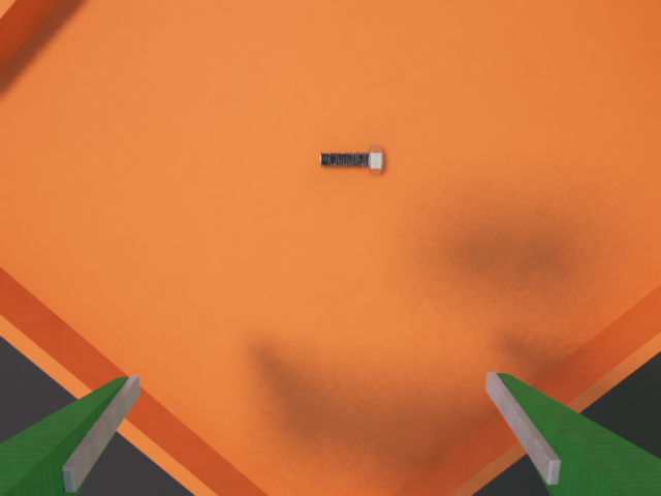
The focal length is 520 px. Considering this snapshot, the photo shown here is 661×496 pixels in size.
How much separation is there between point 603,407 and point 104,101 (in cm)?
23.9

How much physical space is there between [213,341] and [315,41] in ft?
0.402

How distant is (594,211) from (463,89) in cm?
7.1

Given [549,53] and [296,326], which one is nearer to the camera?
[549,53]

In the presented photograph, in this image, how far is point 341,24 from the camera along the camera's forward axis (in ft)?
0.602

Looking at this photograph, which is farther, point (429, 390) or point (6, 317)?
point (429, 390)

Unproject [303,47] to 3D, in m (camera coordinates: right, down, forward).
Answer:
(-0.010, -0.071, 0.185)

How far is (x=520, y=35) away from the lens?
7.31 inches

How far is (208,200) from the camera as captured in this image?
0.198 meters

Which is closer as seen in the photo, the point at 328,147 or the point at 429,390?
the point at 328,147

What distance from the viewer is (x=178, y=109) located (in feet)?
0.622

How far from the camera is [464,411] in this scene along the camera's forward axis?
22.4cm

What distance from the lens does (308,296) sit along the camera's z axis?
0.209m

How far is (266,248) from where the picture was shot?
0.668ft

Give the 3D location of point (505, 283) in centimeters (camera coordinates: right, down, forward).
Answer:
(7.0, 1.4, 21.0)

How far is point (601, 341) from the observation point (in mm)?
211

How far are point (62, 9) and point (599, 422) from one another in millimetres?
270
